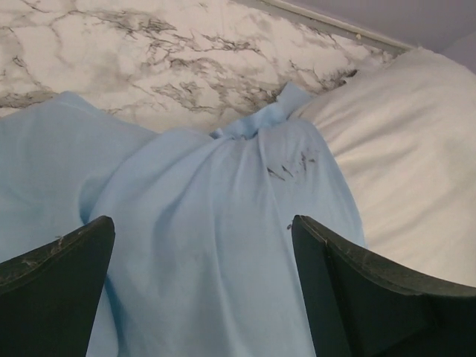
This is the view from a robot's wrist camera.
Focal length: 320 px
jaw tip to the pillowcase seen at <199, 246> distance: 87 millimetres
